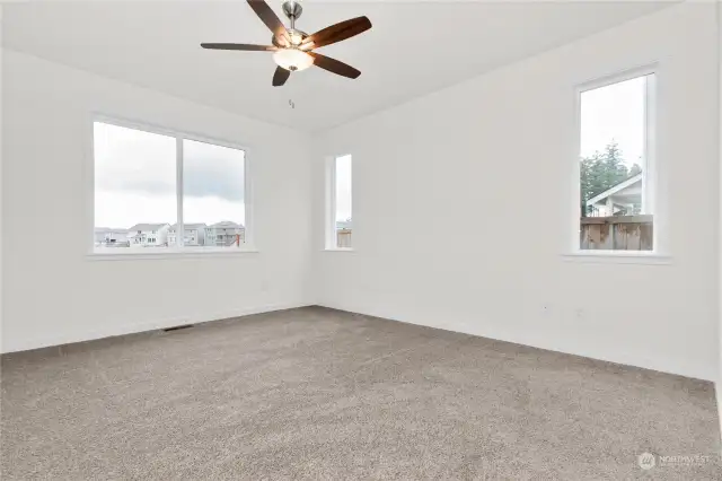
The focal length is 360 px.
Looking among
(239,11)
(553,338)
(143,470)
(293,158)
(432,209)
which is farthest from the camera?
(293,158)

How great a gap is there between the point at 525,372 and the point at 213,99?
4.24m

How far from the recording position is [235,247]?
479 centimetres

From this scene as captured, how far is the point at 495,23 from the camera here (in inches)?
109

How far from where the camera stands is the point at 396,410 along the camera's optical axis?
6.59 feet

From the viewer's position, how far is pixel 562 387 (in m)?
2.32

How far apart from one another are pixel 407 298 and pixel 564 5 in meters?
3.08

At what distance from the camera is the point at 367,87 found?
12.8ft

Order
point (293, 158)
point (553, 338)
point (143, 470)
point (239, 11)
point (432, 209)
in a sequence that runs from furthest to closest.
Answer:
point (293, 158) > point (432, 209) > point (553, 338) > point (239, 11) > point (143, 470)

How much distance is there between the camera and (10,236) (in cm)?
312

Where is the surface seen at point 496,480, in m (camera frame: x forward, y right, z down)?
(1.42, 0.54, 0.95)

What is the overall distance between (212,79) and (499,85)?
2889 millimetres

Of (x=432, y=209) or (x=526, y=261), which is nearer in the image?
(x=526, y=261)

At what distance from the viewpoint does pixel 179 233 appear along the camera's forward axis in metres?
4.29

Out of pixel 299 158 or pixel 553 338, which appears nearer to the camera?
pixel 553 338

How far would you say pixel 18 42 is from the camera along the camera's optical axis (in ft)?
9.90

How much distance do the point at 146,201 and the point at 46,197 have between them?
2.91 feet

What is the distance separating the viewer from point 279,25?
2150 mm

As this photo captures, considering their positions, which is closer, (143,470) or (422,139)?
(143,470)

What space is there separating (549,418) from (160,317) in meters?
3.86

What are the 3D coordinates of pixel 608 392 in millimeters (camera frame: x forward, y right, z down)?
(2254, 1552, 951)

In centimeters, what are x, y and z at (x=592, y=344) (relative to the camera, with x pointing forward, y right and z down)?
(294, 189, 85)

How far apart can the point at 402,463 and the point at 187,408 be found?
4.14 ft
